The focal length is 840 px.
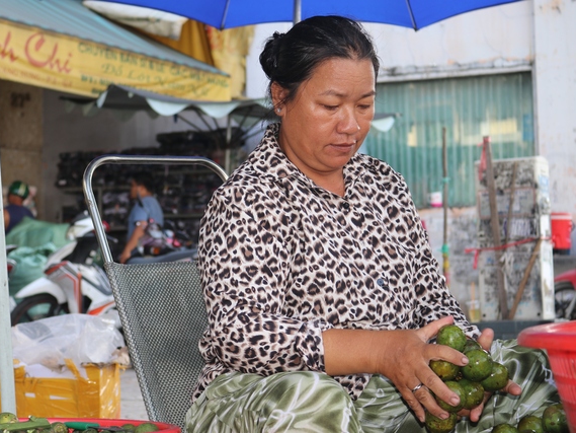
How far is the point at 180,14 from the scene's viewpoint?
429 cm

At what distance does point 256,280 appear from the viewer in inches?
82.1

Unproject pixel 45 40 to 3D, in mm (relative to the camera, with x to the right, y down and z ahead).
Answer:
(-2086, -1512, 7242)

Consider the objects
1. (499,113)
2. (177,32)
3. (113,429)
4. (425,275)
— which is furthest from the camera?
(499,113)

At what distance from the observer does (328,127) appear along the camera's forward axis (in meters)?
2.35

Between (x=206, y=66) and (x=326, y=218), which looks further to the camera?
(x=206, y=66)

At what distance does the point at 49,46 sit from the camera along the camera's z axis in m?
7.30

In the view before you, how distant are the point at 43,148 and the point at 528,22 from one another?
23.1 feet

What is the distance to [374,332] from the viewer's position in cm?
201

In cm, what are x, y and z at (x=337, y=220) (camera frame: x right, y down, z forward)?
(14, 1, 237)

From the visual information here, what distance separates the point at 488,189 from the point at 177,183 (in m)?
4.41

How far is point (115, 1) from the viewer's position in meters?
4.22

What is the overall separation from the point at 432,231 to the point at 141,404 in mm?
7323

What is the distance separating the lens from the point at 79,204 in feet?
38.2

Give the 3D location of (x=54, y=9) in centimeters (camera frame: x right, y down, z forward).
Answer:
(-232, -205, 836)

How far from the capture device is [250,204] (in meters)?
2.19

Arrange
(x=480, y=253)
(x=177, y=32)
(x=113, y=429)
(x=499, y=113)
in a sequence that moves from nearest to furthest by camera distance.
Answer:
1. (x=113, y=429)
2. (x=480, y=253)
3. (x=177, y=32)
4. (x=499, y=113)

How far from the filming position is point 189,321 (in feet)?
9.36

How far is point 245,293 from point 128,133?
410 inches

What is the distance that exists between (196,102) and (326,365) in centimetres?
663

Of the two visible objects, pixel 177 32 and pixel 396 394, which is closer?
pixel 396 394

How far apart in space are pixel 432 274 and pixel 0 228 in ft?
4.39

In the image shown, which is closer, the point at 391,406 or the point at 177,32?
the point at 391,406
